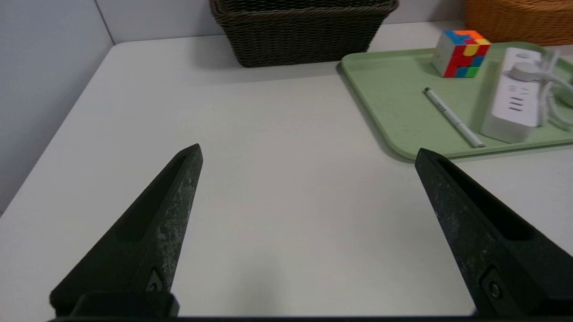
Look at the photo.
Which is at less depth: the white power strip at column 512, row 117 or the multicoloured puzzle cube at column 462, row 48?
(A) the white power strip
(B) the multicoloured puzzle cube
(A) the white power strip
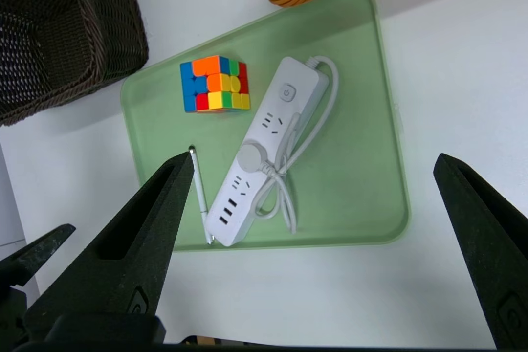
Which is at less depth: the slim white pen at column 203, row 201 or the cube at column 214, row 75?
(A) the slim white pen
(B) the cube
(B) the cube
